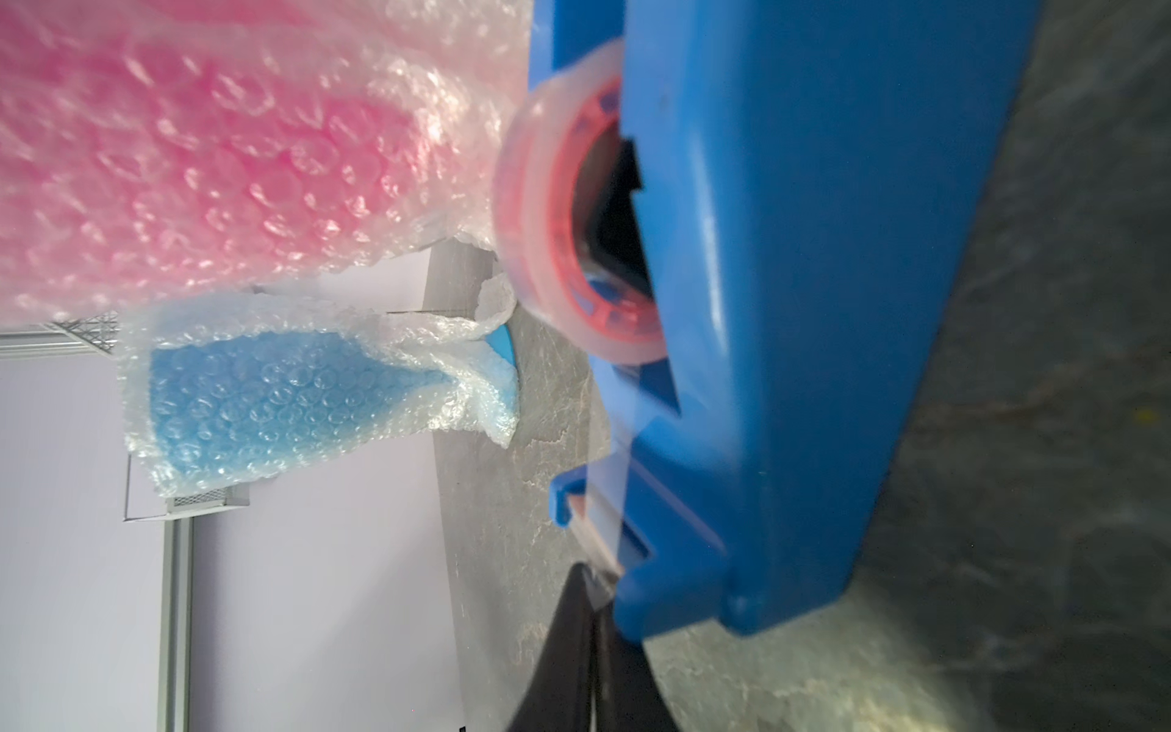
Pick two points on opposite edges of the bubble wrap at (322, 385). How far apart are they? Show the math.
Physical span ≈ 8.2 cm
Opposite edges: (309, 299), (333, 456)
Span in the image = √((333 - 309)² + (456 - 299)²) = 159 px
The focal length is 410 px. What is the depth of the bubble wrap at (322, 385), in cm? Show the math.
Distance from the camera = focal length · physical span / span in the image = 410 · 8.2 / 159 = 21.1 cm
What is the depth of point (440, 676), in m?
0.717
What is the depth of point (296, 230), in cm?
10.3
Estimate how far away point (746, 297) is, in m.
0.048
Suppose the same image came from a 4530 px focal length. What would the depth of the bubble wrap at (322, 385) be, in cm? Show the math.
Distance from the camera = focal length · physical span / span in the image = 4530 · 8.2 / 159 = 233.6 cm
